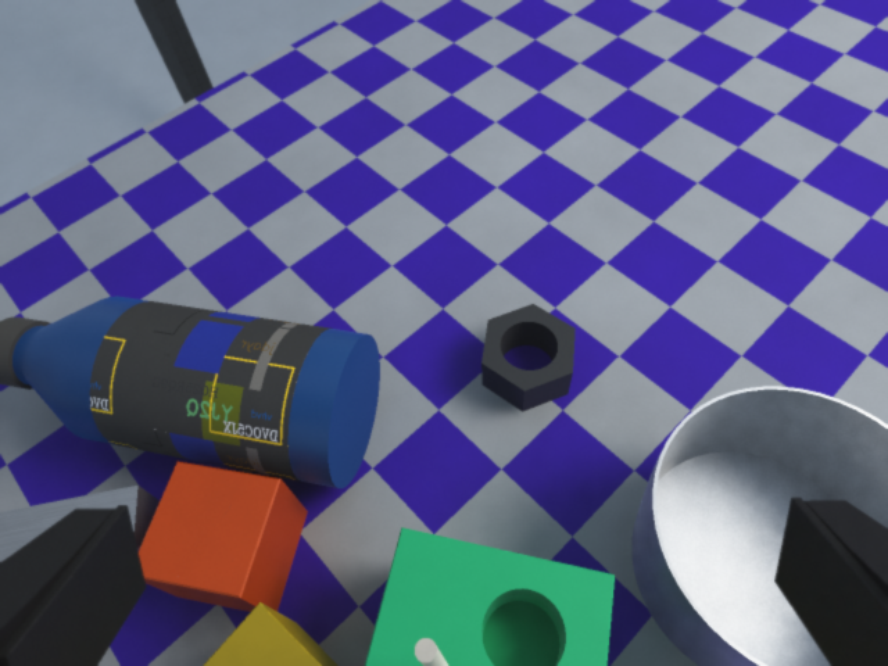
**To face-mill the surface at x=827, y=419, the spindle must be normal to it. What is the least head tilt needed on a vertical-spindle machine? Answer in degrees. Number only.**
87

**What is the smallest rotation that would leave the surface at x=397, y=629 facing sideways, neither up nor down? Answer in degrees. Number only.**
90

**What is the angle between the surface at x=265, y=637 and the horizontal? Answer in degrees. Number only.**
0

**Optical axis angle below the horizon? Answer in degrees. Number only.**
57

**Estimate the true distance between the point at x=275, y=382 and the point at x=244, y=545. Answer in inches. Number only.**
2

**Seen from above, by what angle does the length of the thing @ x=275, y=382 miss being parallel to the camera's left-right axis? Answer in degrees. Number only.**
12

